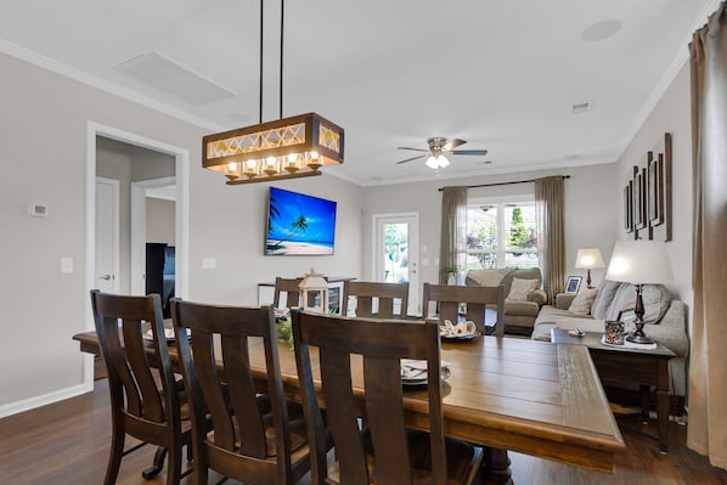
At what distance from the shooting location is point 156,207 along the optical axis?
652cm

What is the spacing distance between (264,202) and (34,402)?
3000 mm

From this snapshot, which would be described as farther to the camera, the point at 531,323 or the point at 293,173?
the point at 531,323

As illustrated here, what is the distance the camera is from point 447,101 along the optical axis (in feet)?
12.1

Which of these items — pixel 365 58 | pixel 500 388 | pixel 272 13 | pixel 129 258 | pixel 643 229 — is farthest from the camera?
pixel 129 258

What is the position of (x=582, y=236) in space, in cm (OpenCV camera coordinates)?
(337, -9, 589)

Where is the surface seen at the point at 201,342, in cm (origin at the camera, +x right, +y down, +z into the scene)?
(-58, 36, 138)

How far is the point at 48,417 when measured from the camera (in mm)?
2731

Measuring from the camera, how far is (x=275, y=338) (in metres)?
1.25

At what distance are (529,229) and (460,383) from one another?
5627 millimetres

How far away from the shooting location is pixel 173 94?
3.55m

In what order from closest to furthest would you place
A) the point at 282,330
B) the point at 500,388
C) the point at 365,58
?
1. the point at 500,388
2. the point at 282,330
3. the point at 365,58

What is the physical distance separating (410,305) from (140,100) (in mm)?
5234

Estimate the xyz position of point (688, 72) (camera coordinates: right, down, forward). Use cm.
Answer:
(233, -122, 276)

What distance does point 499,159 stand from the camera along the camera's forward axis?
5.86 m

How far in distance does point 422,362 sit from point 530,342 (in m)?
0.78

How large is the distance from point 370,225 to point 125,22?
18.0ft

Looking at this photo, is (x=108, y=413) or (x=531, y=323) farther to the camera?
(x=531, y=323)

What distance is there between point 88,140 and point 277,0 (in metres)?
2.10

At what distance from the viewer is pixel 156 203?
21.4 feet

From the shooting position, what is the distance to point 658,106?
3.49 meters

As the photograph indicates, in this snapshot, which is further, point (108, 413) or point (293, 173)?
point (108, 413)

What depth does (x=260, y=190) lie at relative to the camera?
4.99 m
